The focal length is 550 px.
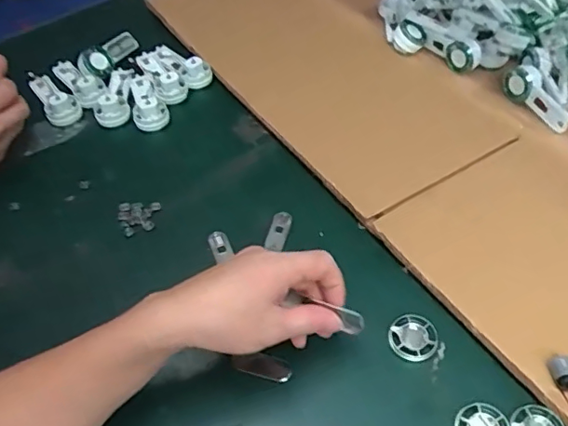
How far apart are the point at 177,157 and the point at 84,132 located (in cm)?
12.2

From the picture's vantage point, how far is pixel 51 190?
22.72 inches

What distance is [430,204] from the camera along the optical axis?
54.6cm

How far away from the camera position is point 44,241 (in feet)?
1.779

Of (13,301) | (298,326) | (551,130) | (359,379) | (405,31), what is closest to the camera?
(298,326)

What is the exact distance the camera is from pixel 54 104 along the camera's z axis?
2.078ft

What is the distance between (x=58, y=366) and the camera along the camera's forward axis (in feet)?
1.245

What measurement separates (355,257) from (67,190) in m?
0.310

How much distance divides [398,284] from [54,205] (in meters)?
0.359

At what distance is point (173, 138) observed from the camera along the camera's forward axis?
639mm

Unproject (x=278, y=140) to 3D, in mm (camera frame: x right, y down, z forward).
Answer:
(-6, -82, 622)

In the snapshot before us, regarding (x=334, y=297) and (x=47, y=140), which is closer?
(x=334, y=297)

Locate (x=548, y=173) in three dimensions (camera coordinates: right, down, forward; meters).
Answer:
(0.273, -0.041, 0.564)

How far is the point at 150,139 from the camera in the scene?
25.02 inches

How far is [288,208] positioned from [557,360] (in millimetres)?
278

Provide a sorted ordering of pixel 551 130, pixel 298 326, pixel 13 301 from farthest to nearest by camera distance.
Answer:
pixel 551 130 > pixel 13 301 > pixel 298 326

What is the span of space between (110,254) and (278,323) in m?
0.225

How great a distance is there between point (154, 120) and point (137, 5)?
273 mm

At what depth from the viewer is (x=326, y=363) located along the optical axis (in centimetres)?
45.4

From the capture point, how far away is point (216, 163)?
61.6cm

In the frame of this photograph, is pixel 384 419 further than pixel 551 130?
No

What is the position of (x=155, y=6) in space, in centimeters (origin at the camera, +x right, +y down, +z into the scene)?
(-18.0, -29.1, 77.0)
